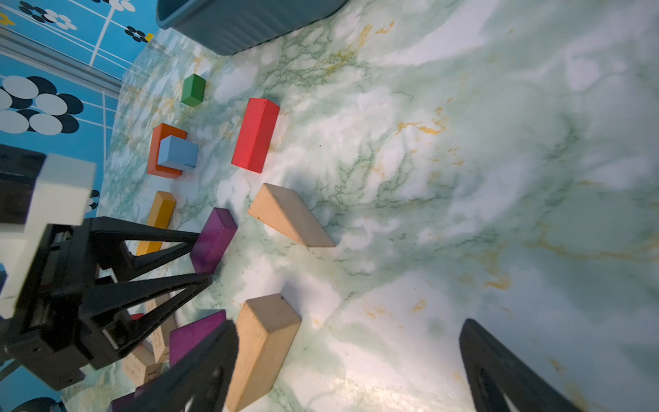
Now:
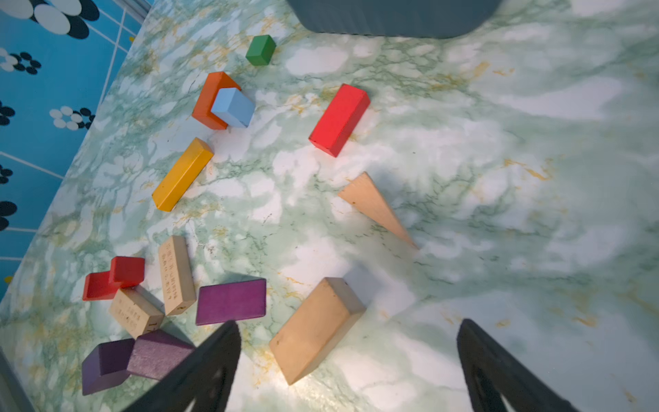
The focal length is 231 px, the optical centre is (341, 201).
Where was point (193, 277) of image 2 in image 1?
[175, 321]
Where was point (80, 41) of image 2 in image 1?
[73, 134]
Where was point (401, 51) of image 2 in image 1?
[297, 45]
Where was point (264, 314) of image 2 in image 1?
hidden
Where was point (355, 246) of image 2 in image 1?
[286, 257]
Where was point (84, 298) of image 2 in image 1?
hidden
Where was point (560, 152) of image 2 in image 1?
[449, 97]
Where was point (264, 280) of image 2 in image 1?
[223, 311]
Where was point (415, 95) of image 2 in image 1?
[314, 85]
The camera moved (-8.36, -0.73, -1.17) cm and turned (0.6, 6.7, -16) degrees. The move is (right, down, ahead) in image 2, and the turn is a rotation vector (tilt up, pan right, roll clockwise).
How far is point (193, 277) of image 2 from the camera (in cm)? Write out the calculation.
In image 1: (175, 321)
Lens distortion: small, but non-square pixels can throw off triangulation
Depth by eye ≈ 23.9 cm
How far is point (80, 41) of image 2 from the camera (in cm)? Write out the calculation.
In image 1: (73, 134)
Lens distortion: small, but non-square pixels can throw off triangulation
Depth by eye ≈ 50.6 cm
